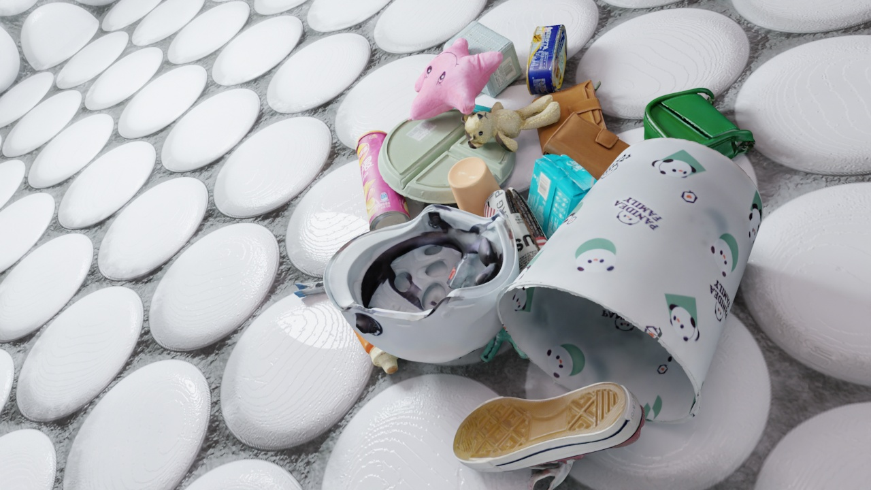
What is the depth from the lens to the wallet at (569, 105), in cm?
101.8
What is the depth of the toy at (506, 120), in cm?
100.3
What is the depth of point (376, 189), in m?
1.026
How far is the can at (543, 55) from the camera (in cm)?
109.3
